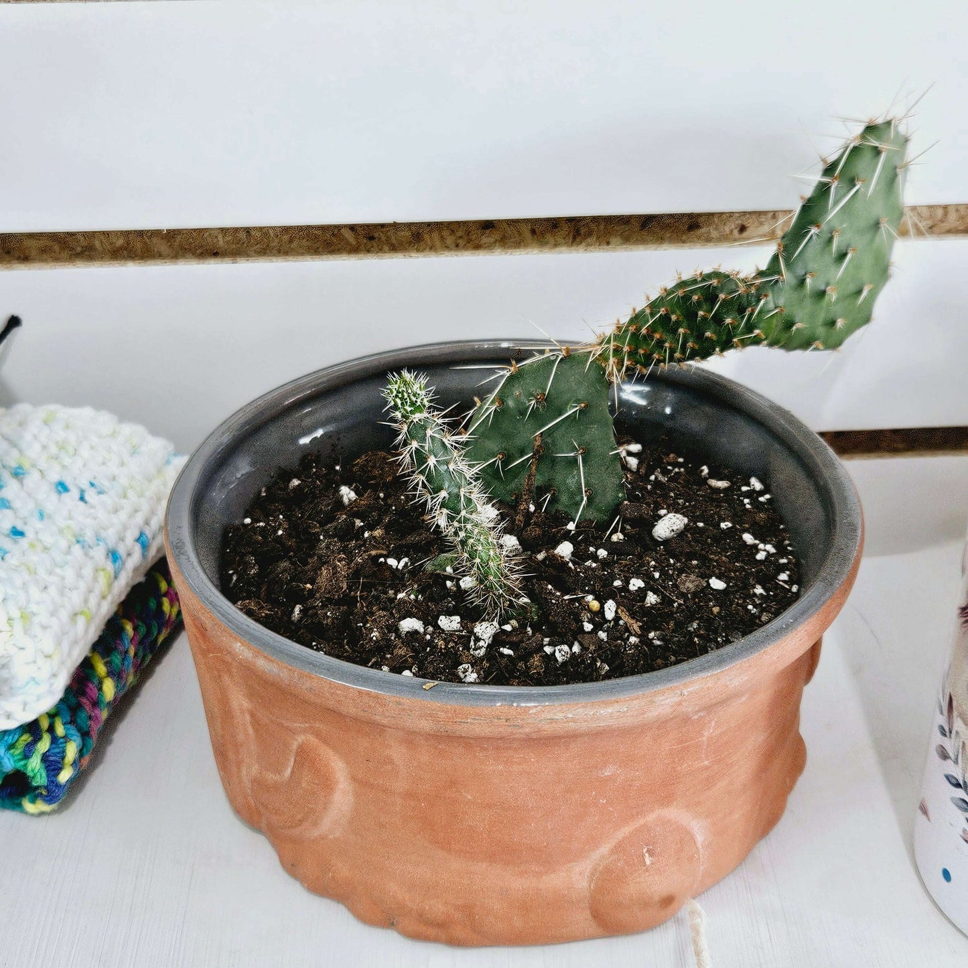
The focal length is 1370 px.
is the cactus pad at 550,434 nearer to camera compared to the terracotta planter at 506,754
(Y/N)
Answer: N
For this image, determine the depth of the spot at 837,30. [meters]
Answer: 0.459 m
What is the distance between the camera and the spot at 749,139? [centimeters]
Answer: 48.0 cm
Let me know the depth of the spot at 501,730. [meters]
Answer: 0.339 m
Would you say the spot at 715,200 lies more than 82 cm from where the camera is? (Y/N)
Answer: N
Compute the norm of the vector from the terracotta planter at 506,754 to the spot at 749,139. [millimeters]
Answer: 247 mm
